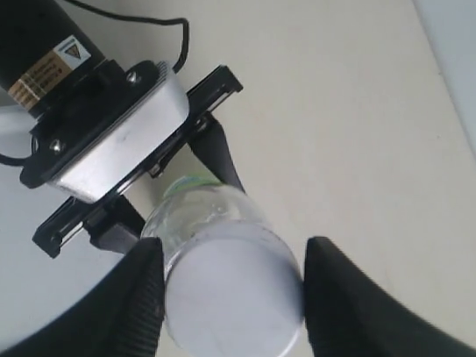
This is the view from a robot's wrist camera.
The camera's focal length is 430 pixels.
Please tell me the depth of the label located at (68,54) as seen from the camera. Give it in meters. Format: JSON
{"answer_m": 0.238}
